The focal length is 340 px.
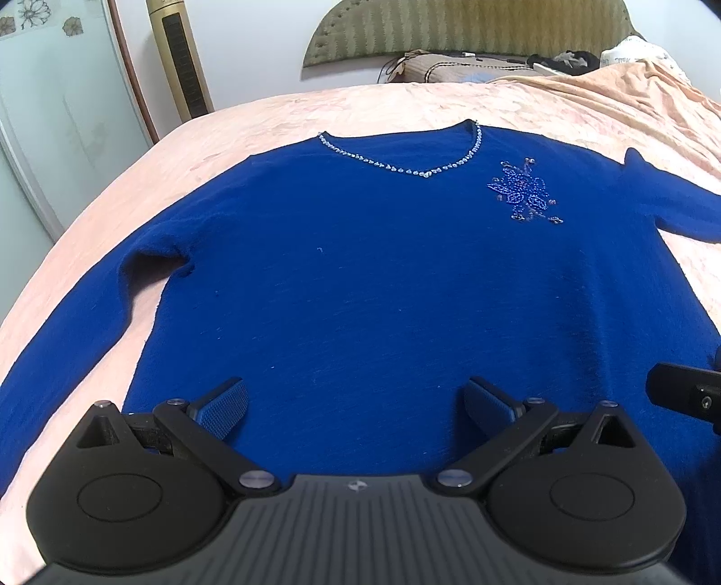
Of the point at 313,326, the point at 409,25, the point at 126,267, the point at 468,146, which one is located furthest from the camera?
the point at 409,25

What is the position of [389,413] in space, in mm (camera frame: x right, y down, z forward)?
(15, 53, 151)

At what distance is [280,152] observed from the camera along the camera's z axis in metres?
0.343

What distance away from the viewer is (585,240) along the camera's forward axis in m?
0.198

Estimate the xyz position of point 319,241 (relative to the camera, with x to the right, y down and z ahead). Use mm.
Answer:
(-26, -40, 233)

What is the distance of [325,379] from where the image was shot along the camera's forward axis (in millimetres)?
167

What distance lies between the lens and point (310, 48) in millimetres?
1091

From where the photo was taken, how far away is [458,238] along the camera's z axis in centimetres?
21.3

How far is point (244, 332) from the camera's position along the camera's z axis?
194 mm

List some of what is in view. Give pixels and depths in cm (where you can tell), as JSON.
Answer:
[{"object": "beaded flower", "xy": [522, 193]}, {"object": "beaded neckline", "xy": [405, 162], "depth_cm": 29.3}, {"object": "glass door", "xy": [54, 112]}, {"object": "gold tower fan", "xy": [180, 59], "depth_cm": 85.2}, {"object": "padded headboard", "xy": [473, 32], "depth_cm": 106.8}, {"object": "royal blue sweater", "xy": [383, 279], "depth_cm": 19.9}]

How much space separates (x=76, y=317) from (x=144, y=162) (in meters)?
0.364

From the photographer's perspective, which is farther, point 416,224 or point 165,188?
point 165,188

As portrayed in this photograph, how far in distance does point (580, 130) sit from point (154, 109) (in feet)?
5.283

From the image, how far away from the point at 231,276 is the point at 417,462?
17.0 cm

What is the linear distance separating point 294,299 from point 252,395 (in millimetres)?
65

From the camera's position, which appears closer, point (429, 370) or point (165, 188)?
point (429, 370)

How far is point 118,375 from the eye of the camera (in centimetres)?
18.7

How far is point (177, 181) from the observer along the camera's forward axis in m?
0.349
